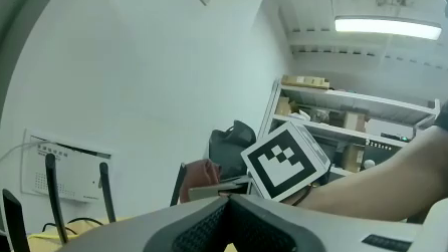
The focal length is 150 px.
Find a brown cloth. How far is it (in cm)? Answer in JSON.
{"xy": [204, 173], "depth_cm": 21.8}
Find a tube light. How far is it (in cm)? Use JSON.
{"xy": [345, 24], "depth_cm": 122.4}
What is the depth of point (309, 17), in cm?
178.7
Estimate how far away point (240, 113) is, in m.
1.490
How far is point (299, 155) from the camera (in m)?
0.137
